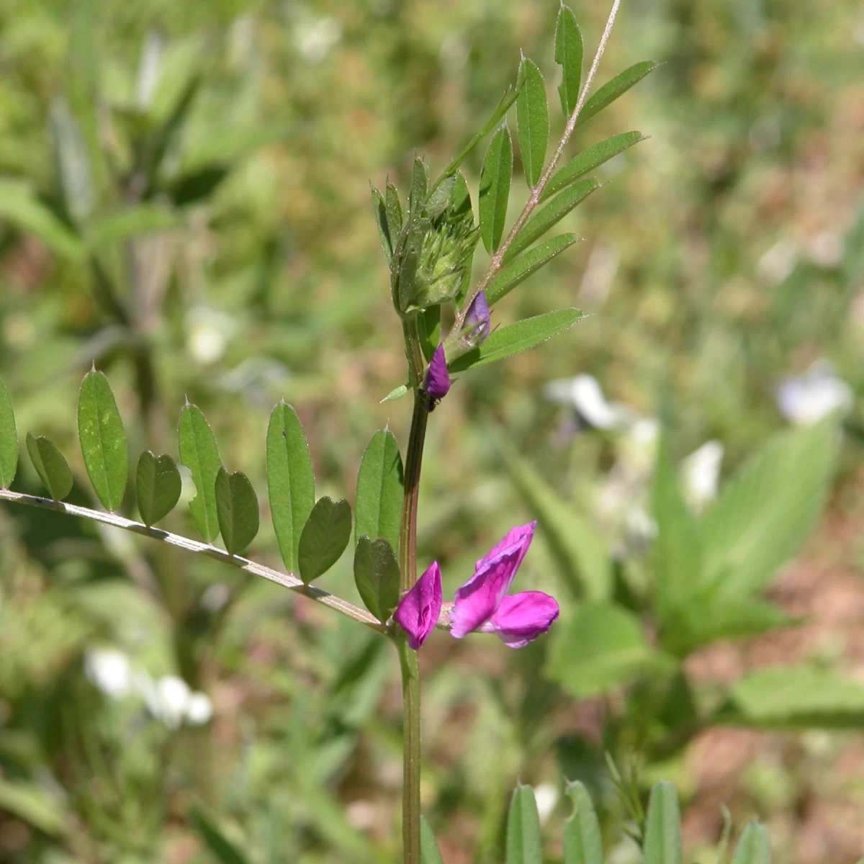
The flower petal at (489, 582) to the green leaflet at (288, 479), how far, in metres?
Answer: Around 0.038 m.
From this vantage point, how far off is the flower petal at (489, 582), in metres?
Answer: Close to 0.185 m.
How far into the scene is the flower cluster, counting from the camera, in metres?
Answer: 0.185 m.
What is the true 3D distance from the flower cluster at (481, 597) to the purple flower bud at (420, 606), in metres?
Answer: It comes to 0.007 m.
